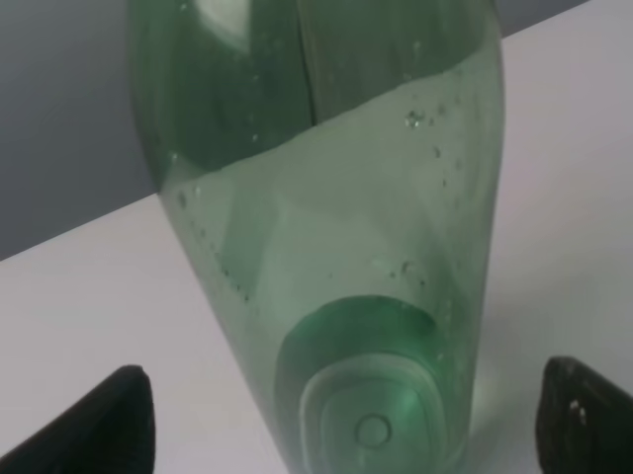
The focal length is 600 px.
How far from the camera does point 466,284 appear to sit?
0.832ft

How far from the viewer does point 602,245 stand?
0.849 feet

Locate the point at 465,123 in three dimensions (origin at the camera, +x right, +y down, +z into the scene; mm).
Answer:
(83, -61, 333)

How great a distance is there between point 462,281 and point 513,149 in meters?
0.094

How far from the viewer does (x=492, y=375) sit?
0.728 feet

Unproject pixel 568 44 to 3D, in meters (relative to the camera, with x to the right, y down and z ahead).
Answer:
(0.156, -0.116, 0.374)

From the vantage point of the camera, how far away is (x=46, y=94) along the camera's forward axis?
0.359 meters

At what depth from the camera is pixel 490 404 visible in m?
0.214

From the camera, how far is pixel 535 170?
0.299 m

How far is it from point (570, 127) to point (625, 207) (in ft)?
0.208

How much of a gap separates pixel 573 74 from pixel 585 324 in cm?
17.9

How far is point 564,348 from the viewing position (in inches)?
8.91

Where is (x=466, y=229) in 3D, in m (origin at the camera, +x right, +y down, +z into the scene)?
(0.069, -0.002, 0.276)

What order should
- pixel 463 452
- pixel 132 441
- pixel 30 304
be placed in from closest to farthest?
pixel 132 441 → pixel 463 452 → pixel 30 304

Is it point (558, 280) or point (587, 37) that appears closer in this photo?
point (558, 280)

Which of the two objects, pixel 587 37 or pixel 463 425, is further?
pixel 587 37

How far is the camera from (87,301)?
0.278 m

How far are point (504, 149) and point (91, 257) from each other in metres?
0.217

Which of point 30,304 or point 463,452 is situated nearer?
point 463,452

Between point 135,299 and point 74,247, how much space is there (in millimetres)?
56

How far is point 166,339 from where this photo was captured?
0.256 metres

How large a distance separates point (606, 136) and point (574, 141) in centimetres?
1.6

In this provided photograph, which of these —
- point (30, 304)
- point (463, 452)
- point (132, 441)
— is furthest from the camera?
point (30, 304)
